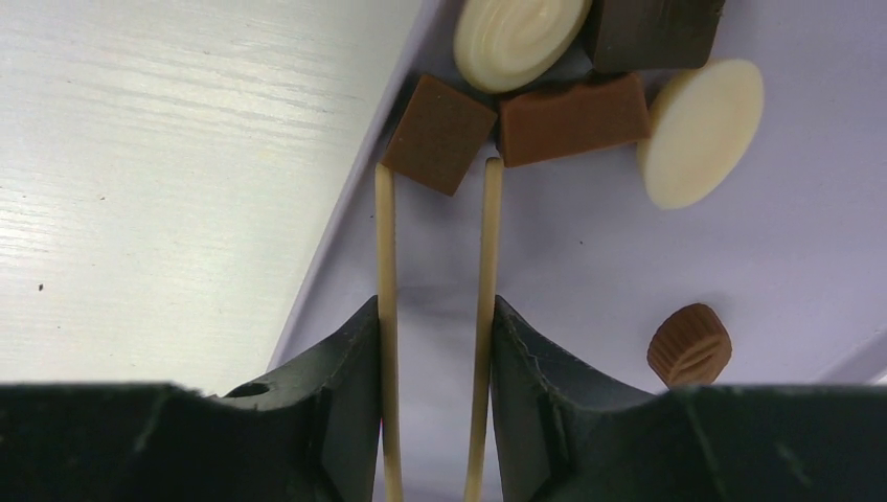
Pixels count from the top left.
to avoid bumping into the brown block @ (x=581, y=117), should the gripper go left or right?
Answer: left
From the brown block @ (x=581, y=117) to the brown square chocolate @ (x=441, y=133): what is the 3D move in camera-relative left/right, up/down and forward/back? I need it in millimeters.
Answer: left by 33 / down by 3 / forward by 5
